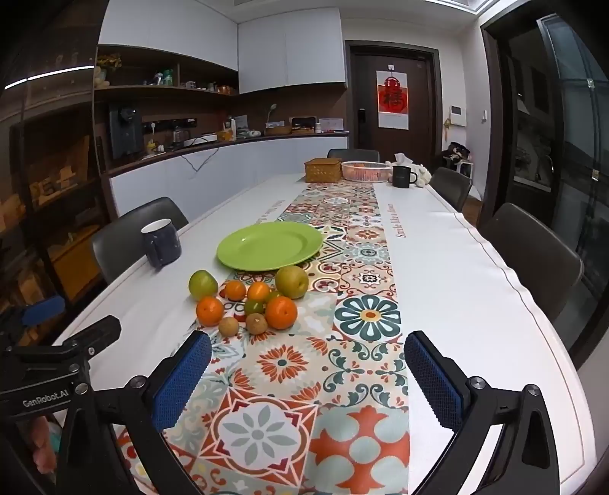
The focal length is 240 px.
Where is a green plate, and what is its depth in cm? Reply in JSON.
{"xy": [273, 245], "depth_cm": 49.3}
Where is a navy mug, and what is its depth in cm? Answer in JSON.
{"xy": [161, 241], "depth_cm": 42.7}
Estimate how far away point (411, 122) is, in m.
1.984
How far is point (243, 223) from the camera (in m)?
0.638
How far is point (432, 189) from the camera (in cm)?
93.8
